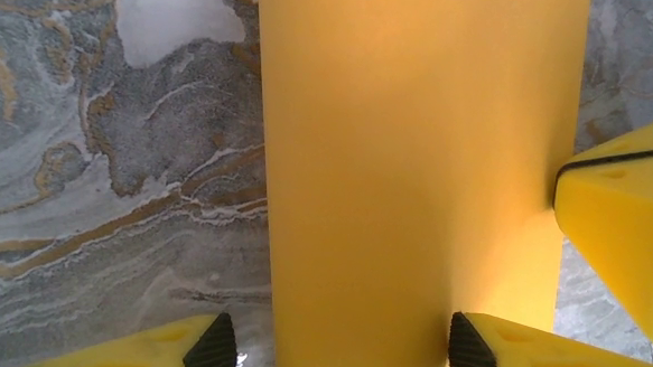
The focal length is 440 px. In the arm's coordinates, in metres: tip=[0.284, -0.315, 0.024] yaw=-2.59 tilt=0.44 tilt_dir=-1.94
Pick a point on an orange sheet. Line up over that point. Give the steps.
Orange sheet: at (422, 25)
Going straight down, the gripper lands at: (341, 337)
Gap right in the image ~ 0.015 m
Gap up in the image ~ 0.063 m
Image right, in the arm's axes = (cos(yaw), sin(yaw)) = (cos(-2.59), sin(-2.59)) = (-0.852, -0.524)
Image up, in the arm's axes = (-sin(yaw), cos(yaw)) = (0.524, -0.852)
Move = gap right * image right + gap up * image up = 0.015 * (-0.852, -0.524) + 0.063 * (0.524, -0.852) = (0.020, -0.062) m
Target = tip + move = (0.284, -0.315) + (0.020, -0.062) = (0.304, -0.377) m
Distance to move = sqrt(0.020**2 + (-0.062)**2) = 0.065 m
Lined up before the move (within 0.02 m)? 0.065 >= 0.02, so no
